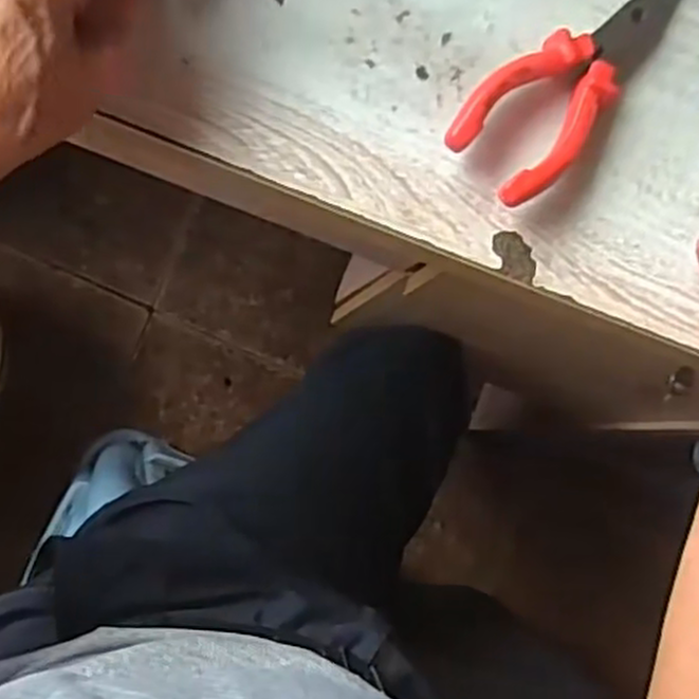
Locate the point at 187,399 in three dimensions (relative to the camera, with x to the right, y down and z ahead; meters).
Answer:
(-0.234, 0.073, 1.102)

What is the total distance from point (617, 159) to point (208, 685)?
32.5cm

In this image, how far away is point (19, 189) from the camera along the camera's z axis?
1053 millimetres

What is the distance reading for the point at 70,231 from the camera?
1079 mm

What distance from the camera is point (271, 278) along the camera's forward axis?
1.136 m

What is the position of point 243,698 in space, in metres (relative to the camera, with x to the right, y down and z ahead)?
(-0.051, 0.165, 0.358)

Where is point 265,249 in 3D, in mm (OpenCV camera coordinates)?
(-125, -139, 1139)

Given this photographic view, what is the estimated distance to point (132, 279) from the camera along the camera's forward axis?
109.8 centimetres

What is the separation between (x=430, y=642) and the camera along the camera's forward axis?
961mm

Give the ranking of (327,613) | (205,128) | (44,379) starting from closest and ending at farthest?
(205,128) → (327,613) → (44,379)

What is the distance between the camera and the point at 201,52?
0.374 m

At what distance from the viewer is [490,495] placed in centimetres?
112.7

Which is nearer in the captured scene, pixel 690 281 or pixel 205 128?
pixel 205 128

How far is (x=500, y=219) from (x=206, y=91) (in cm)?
15.1

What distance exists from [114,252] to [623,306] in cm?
83.4

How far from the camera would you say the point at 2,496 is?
3.426 ft

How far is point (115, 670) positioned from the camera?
0.357 m

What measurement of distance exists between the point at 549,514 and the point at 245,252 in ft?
1.798

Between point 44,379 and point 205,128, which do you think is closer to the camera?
point 205,128

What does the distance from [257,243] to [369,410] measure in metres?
0.581

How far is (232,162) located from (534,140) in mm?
147

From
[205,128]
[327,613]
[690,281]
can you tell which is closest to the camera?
[205,128]
